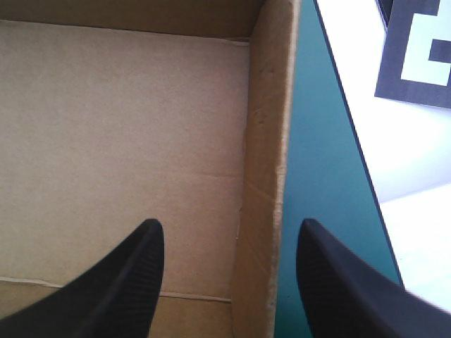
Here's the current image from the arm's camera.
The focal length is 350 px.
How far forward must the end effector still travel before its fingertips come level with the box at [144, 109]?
12.8 centimetres

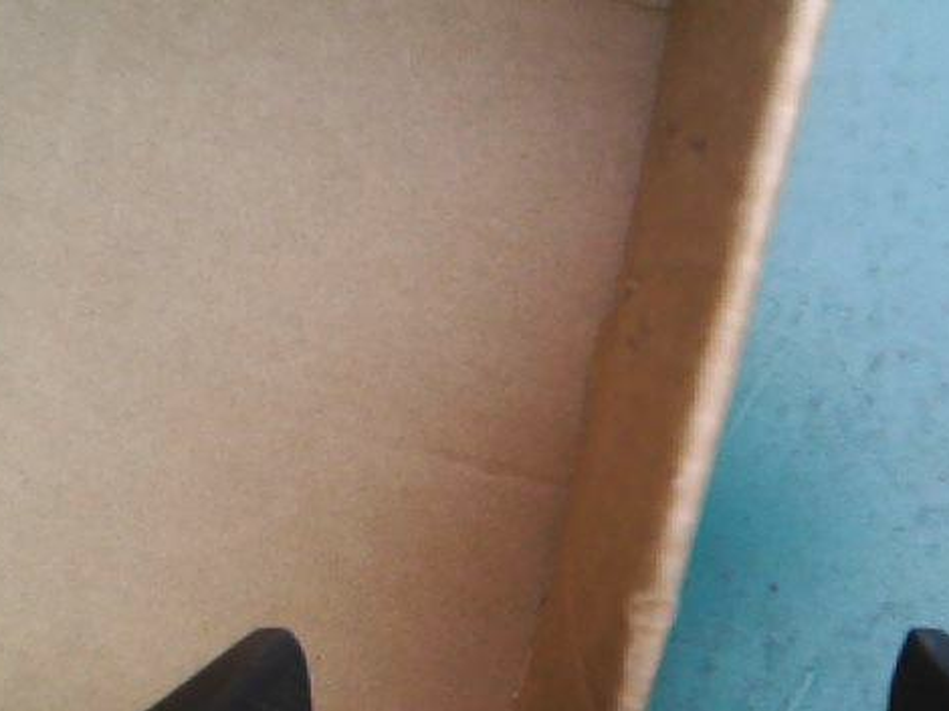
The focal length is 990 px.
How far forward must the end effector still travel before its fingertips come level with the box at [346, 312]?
8.5 centimetres

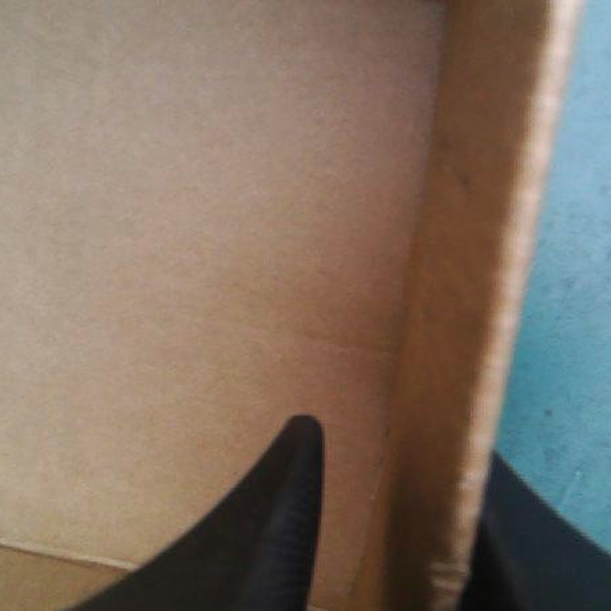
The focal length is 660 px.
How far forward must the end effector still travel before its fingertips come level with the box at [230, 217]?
8.1 centimetres

